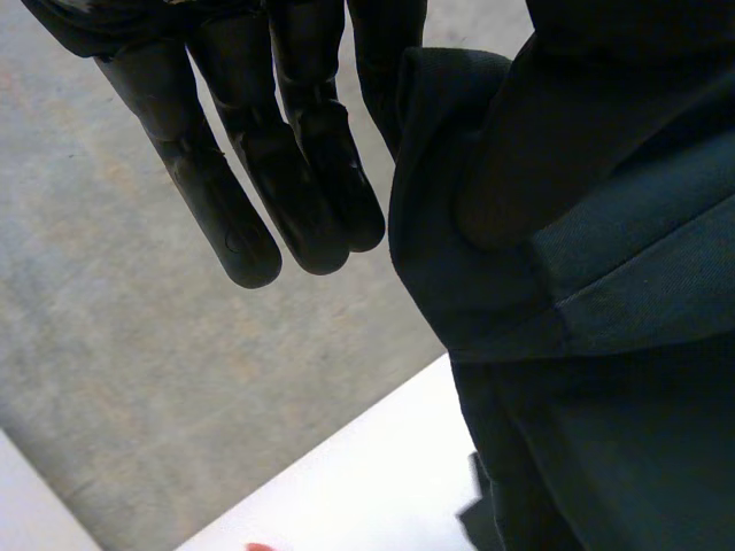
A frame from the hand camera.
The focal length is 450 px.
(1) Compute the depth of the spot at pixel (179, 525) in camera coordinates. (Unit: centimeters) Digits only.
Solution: 59.0
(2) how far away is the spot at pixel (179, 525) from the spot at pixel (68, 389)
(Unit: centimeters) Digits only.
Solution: 22.8
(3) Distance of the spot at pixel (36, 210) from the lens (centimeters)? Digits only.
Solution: 52.9
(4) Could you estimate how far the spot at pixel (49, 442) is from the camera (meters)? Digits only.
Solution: 0.544
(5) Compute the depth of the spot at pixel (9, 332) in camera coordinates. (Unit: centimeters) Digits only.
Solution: 52.7
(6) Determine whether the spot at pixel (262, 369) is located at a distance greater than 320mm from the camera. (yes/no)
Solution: yes
